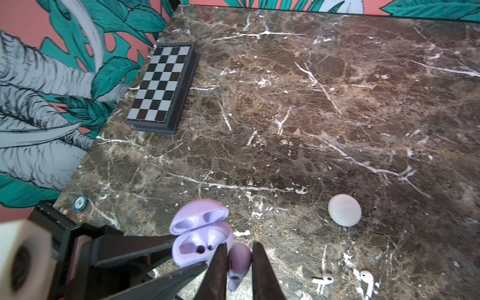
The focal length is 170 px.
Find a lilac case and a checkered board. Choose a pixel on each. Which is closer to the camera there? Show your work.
Lilac case: at (200, 227), depth ≈ 13.7 cm
Checkered board: at (154, 115), depth ≈ 41.2 cm
Compare the depths: 13.7 < 41.2
Closer: lilac case
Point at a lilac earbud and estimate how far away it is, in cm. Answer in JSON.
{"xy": [240, 253], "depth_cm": 9.1}
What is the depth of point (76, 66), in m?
0.430
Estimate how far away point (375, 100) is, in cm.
35.5
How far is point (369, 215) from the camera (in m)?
0.291
